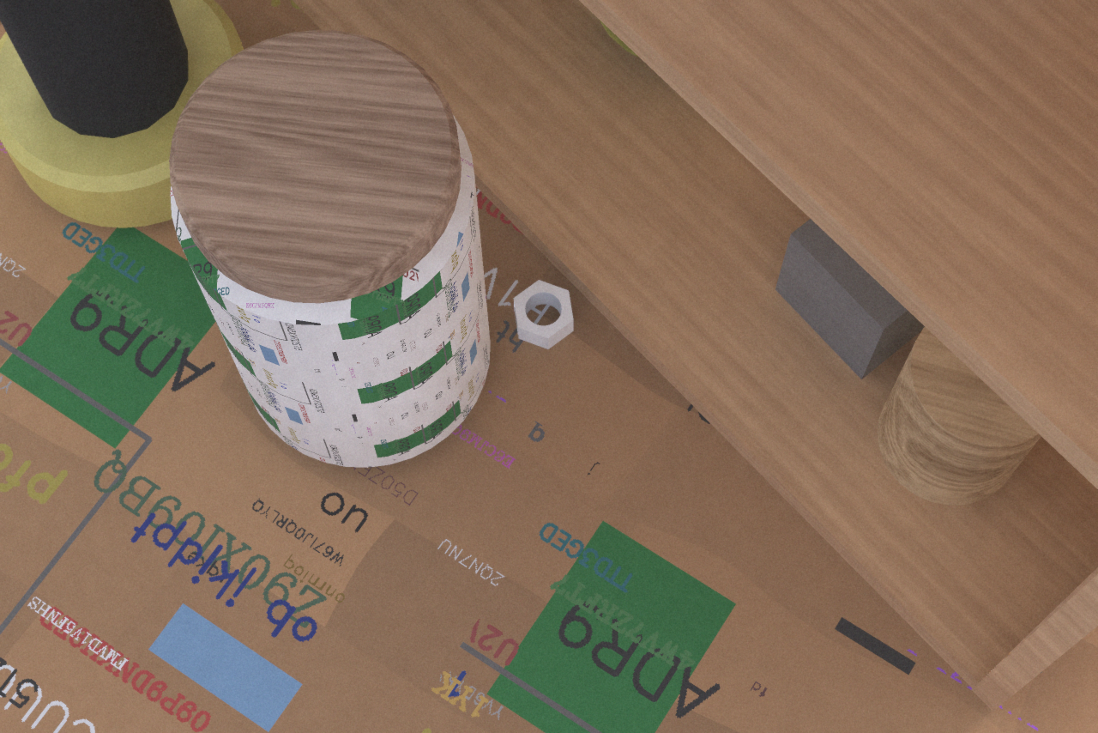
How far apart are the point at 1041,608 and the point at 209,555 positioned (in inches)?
10.69

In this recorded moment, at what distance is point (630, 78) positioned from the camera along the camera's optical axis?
0.635 m

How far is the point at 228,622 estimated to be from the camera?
0.570m

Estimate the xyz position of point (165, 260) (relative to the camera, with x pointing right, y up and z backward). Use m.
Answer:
(-0.136, 0.038, -0.619)

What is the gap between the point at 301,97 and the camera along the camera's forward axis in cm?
47.5

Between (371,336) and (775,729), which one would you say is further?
(775,729)

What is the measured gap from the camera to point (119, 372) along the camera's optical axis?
0.603 meters

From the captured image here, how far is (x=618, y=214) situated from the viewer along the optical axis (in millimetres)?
614

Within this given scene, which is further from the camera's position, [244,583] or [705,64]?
[244,583]

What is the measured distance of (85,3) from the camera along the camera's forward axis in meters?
0.527

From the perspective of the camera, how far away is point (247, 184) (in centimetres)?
46.5

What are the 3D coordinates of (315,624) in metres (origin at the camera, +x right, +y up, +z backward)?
(-0.076, -0.084, -0.570)

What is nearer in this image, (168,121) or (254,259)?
(254,259)

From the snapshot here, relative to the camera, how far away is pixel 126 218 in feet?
2.010

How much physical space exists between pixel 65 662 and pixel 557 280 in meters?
0.209

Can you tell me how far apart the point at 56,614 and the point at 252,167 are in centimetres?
18.9

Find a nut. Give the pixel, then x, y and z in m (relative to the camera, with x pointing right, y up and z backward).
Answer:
(542, 297), at (-0.002, 0.024, -0.606)

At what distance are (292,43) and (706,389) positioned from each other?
0.626 feet
